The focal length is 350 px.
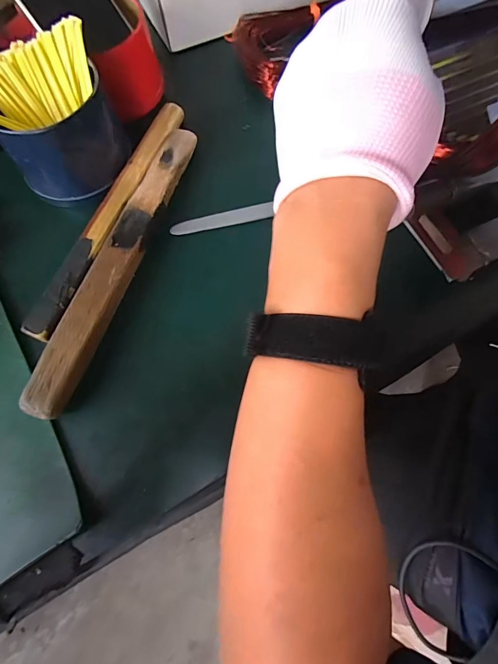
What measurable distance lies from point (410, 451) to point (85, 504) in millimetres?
310

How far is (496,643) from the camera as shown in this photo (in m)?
0.304

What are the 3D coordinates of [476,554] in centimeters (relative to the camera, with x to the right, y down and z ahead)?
(20.2, 19.8, 31.4)

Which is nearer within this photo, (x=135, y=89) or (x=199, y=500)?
(x=199, y=500)

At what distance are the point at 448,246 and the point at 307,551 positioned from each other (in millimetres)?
230

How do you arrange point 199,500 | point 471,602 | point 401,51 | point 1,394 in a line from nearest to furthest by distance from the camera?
point 401,51 → point 199,500 → point 1,394 → point 471,602

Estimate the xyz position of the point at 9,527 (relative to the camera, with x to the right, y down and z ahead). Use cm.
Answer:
(-15.6, 12.7, 22.9)

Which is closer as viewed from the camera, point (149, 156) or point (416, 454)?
point (149, 156)

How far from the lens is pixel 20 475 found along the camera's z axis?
0.246 meters

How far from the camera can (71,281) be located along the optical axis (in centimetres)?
28.0

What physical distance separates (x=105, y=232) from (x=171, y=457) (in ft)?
0.623

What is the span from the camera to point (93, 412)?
25.6 cm

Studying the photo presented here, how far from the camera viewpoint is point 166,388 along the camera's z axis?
0.851 feet

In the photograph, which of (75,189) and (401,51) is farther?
(75,189)

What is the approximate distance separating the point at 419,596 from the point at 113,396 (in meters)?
0.355

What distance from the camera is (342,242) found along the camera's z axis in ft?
0.503

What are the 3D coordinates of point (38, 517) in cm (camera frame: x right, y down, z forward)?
(-13.7, 12.1, 22.9)

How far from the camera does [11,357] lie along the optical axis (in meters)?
0.272

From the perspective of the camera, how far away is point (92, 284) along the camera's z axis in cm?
27.2

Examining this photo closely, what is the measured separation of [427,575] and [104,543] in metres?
0.300

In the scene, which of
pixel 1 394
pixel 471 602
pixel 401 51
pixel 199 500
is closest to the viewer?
pixel 401 51

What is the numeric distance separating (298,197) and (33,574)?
0.276 meters

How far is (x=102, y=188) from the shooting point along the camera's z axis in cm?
32.2
